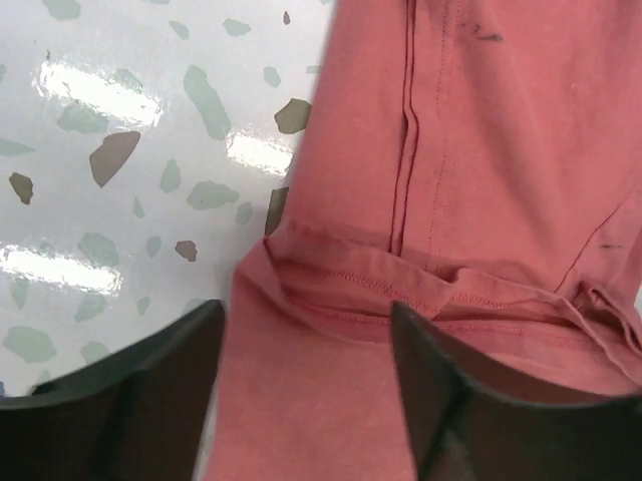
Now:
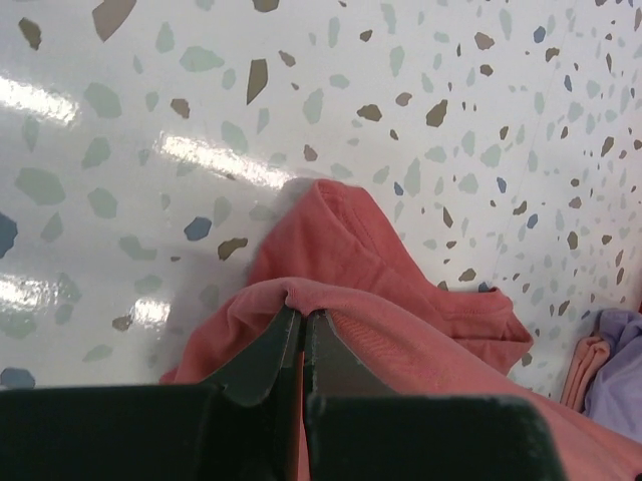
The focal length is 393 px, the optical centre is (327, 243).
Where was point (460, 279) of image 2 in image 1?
hidden
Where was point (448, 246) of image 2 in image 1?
hidden
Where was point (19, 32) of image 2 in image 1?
[11, 188]
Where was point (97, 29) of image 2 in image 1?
[94, 175]
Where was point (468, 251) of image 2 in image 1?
hidden
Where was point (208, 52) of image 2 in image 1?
[220, 186]
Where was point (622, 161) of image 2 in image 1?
out of view
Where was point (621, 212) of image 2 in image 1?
out of view
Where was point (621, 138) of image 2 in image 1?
out of view
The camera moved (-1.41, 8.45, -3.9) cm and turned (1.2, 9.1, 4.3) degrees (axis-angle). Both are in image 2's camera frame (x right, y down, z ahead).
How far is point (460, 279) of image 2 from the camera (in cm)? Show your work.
In image 1: hidden, so can't triangulate
Depth by eye ≈ 32.5 cm
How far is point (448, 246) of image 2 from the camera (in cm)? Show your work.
In image 1: hidden, so can't triangulate
Depth by eye ≈ 31.1 cm
